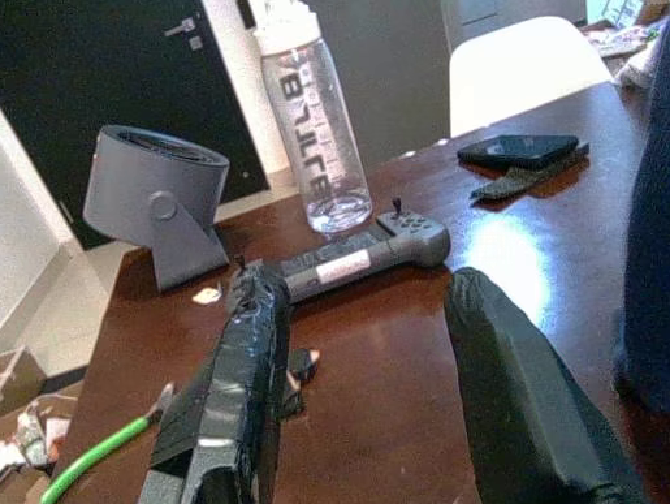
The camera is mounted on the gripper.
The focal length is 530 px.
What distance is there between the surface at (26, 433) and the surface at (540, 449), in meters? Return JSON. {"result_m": 1.337}
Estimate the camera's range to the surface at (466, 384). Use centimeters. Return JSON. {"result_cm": 9.6}
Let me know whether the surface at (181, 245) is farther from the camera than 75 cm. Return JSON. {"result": false}
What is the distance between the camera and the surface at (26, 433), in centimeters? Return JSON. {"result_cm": 114.0}
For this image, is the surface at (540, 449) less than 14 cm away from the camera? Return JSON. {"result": true}
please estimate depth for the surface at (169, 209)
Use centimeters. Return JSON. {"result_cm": 51.9}
